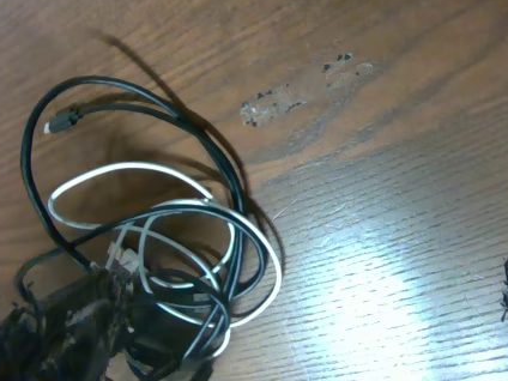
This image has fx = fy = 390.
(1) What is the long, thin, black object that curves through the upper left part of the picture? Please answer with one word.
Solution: Cable
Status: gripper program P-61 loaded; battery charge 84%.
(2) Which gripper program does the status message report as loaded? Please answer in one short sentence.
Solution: The loaded gripper program is P-61.
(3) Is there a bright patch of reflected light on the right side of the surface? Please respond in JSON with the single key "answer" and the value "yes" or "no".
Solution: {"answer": "yes"}
(4) Which ways, and how much each, should the gripper shift so its fingertips land on the pale scuff near [307, 92]?
Solution: 0 cm to the right, then 2 cm up, then 15 cm forward.
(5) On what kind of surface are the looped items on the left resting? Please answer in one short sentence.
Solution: They are resting on a brown surface with a wood grain.
